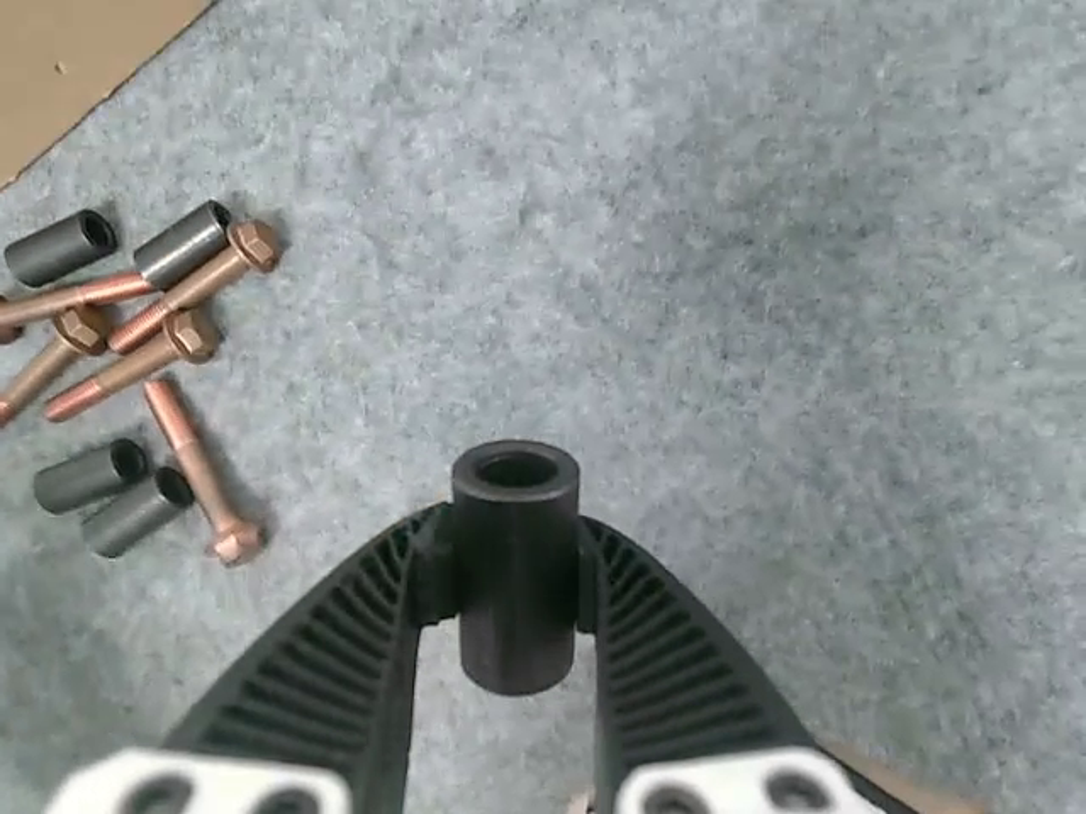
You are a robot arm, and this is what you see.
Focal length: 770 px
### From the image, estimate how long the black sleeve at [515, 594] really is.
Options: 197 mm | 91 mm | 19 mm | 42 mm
42 mm

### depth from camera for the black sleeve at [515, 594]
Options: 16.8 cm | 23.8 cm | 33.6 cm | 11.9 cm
11.9 cm

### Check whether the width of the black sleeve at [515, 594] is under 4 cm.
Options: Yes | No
Yes

